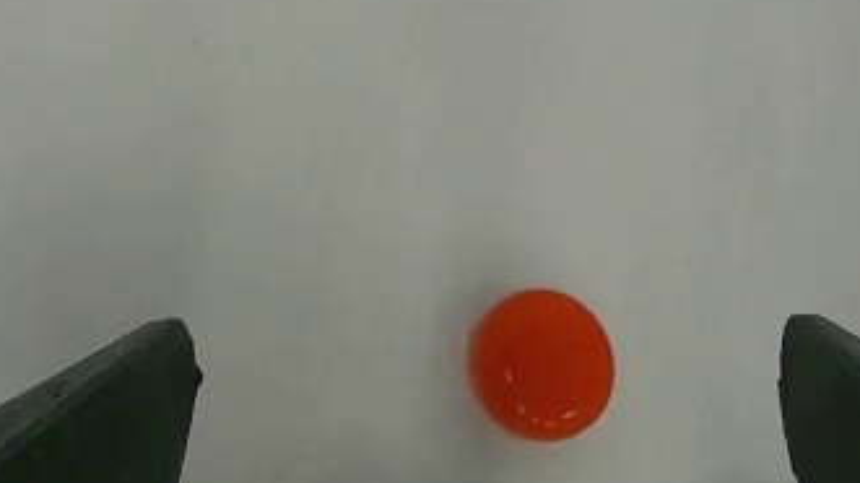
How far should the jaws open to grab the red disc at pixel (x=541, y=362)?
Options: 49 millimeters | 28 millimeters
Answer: 49 millimeters
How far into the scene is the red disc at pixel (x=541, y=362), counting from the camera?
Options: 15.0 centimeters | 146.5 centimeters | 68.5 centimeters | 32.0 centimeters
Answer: 32.0 centimeters
